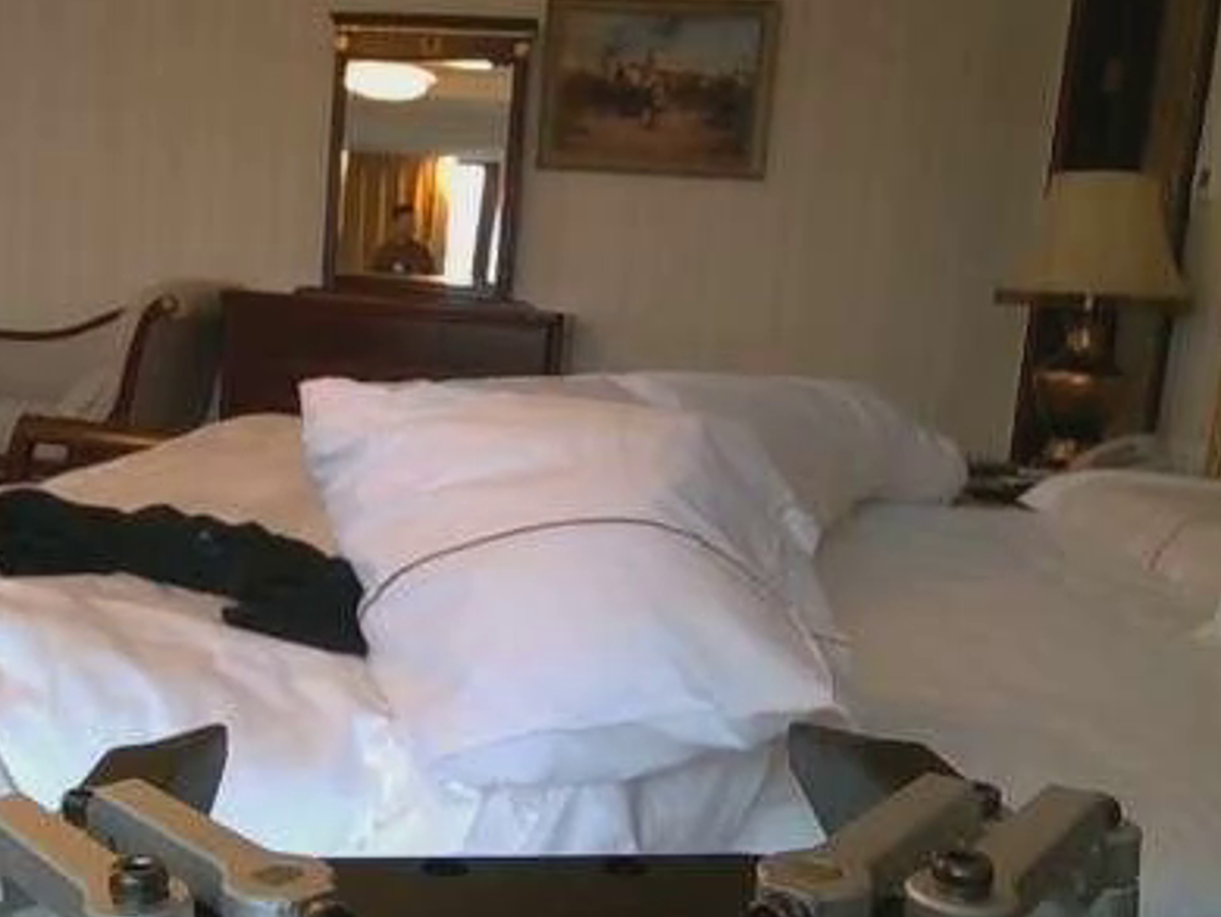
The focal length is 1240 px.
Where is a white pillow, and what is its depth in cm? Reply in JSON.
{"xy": [596, 608], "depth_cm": 82.0}
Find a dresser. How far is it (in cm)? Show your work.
Position in the image: (317, 333)
Edge pixels: (223, 353), (561, 353)
Span in the image = 561 − 223 = 338 px
True span ≈ 111.2 cm
Depth = focal length × true span / span in the image = 1240 × 111.2 / 338 = 408.0 cm
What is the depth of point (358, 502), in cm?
108.2
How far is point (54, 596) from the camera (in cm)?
108.7
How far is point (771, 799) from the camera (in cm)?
90.2
